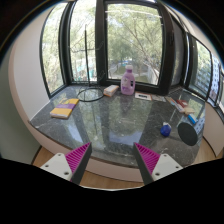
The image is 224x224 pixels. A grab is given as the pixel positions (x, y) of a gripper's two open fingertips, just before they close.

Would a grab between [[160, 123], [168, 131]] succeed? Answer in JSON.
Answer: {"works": false, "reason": "finger_hits_object"}

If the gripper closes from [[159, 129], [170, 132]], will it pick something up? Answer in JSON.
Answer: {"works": true}

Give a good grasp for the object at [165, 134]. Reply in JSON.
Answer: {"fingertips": [[159, 127], [170, 135]]}

